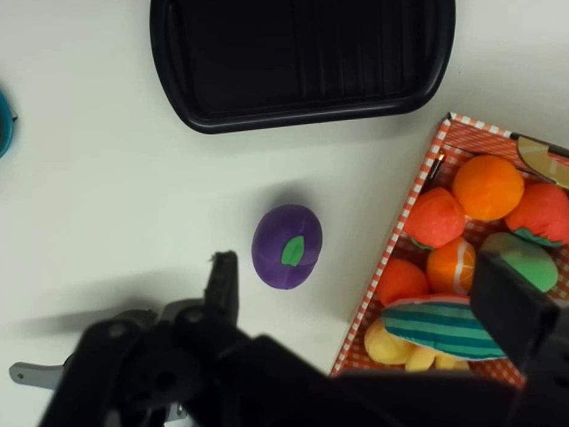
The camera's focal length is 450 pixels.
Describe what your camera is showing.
A dark gripper hovers over a white surface with a plush fruit on it, beside a black tray and a red checkered box full of toy produce.

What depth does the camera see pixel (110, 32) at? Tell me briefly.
The range from the camera to pixel (110, 32) is 16.4 inches.

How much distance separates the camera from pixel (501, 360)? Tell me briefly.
The camera is separated from pixel (501, 360) by 17.1 inches.

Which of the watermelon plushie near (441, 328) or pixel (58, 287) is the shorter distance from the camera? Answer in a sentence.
When the watermelon plushie near (441, 328) and pixel (58, 287) are compared by distance to the camera, the closer is the watermelon plushie near (441, 328).

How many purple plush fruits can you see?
There is one purple plush fruit.

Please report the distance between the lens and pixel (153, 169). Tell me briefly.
The distance between the lens and pixel (153, 169) is 17.9 inches.

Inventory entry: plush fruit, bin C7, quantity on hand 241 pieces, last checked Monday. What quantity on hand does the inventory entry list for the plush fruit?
The entry lists 241 pieces on hand.

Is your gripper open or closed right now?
It is open.

